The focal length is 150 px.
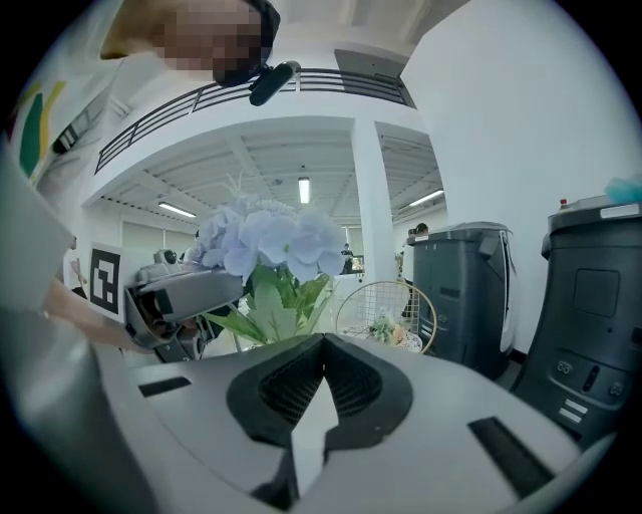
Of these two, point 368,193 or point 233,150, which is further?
point 233,150

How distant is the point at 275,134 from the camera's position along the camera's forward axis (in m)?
1.63

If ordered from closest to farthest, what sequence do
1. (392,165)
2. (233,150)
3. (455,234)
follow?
(455,234)
(233,150)
(392,165)

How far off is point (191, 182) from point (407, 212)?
615.6cm

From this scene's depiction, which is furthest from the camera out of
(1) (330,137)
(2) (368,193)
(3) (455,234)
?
(1) (330,137)

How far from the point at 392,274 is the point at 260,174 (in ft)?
9.26

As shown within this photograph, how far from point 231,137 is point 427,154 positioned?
3.01m

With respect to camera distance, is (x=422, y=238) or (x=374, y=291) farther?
(x=374, y=291)

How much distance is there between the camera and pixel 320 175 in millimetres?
2884

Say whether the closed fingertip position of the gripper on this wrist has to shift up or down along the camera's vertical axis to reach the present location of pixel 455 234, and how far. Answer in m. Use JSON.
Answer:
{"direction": "up", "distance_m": 0.174}

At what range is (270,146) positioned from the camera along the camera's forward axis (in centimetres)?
185.0

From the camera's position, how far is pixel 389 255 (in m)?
1.27

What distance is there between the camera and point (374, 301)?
1317mm

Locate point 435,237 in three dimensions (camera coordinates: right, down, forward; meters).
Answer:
(0.618, -0.117, 0.722)

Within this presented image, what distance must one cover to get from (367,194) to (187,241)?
6.61 meters

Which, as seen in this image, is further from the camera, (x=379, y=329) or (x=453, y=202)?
(x=453, y=202)

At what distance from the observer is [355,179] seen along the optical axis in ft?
9.61

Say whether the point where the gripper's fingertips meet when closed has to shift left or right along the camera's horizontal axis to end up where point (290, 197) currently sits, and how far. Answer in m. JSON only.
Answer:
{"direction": "left", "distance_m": 0.886}

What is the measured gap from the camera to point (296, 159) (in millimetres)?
2272

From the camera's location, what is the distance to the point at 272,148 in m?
1.91

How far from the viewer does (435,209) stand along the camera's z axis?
13.027 ft

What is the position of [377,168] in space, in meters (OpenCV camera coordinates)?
(0.508, -0.851, 1.260)

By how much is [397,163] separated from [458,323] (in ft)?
9.61

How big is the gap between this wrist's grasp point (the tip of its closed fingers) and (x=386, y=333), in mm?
758

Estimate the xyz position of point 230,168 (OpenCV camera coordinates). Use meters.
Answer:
(-1.651, -1.603, 2.209)

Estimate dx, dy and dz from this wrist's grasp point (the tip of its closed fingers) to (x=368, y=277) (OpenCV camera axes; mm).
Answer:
(433, 126, 1290)

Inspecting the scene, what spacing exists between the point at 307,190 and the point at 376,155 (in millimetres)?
1798
